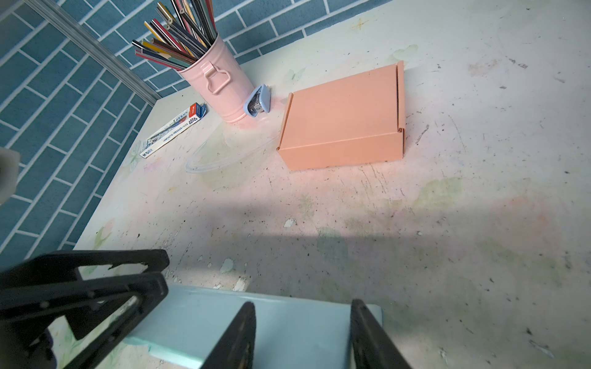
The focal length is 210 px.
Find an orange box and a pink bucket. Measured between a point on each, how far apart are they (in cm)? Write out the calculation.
Orange box: pixel (343, 117), depth ≈ 24.9 cm
Pink bucket: pixel (216, 76), depth ≈ 35.4 cm
Difference in the image plane ≈ 22.0 cm
Depth difference = 35.4 − 24.9 = 10.5 cm
Total distance = √(difference in the image plane² + depth difference²) = √(22.0² + 10.5²) = 24.4 cm
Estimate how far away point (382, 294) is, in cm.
19.3
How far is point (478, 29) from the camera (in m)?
0.277
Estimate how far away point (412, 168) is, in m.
0.232
